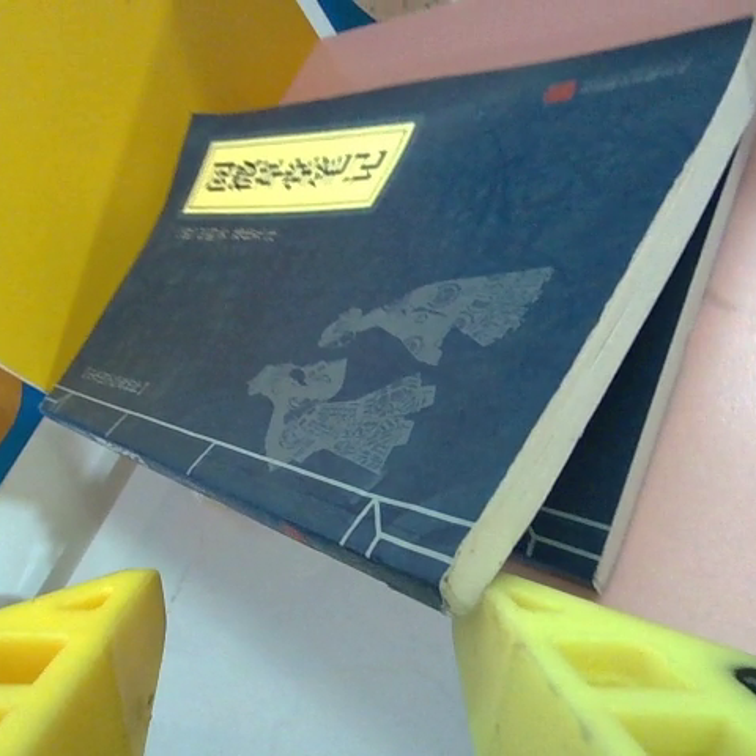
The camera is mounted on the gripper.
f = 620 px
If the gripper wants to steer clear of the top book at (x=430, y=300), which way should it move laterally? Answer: Left.
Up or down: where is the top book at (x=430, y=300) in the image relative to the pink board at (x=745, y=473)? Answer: Up.
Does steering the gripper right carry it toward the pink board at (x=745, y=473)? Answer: Yes.
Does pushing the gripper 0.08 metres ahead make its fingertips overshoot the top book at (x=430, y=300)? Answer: Yes.
